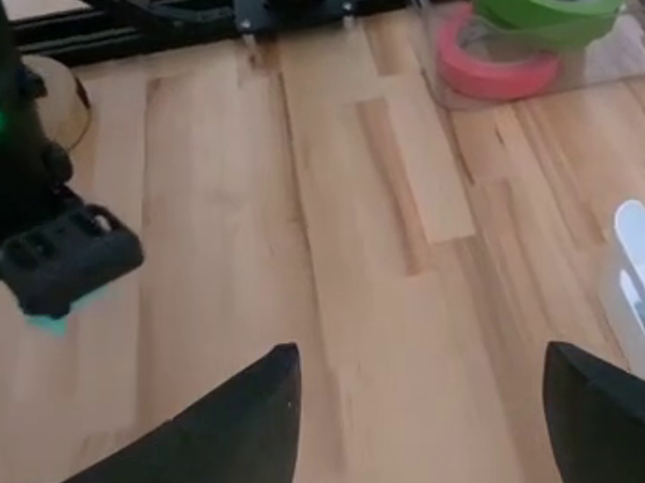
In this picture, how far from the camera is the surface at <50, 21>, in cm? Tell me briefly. Relative to the camera, the surface at <50, 21> sits at a depth of 68.1 cm.
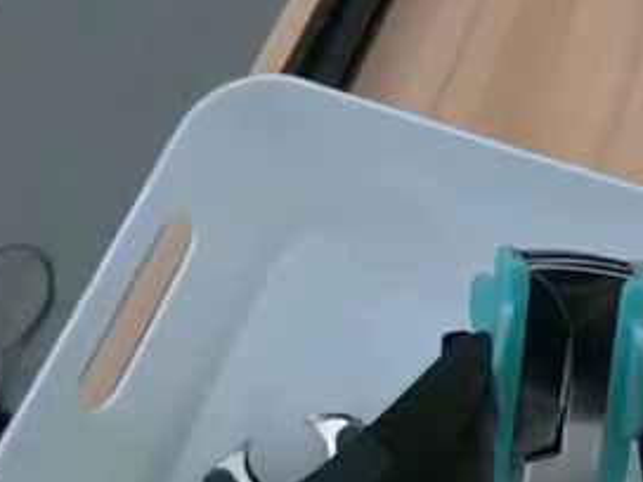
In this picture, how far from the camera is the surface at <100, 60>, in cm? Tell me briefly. Relative to the camera, the surface at <100, 60> sits at a depth of 142.6 cm.
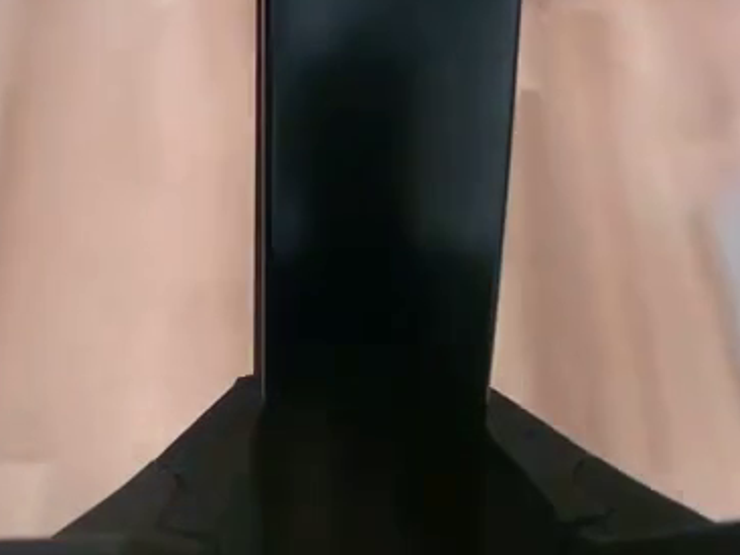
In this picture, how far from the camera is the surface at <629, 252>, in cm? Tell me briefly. Relative to the camera, the surface at <629, 252> sits at a depth of 32.1 cm.
